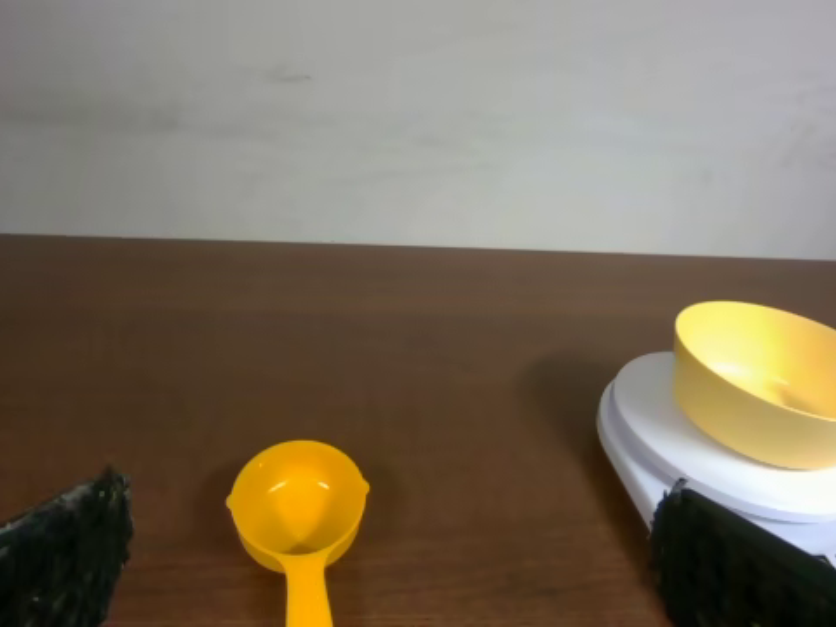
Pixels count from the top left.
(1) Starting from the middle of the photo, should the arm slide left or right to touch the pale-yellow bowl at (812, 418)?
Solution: right
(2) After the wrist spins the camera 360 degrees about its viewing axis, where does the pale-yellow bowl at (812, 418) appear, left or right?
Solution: right
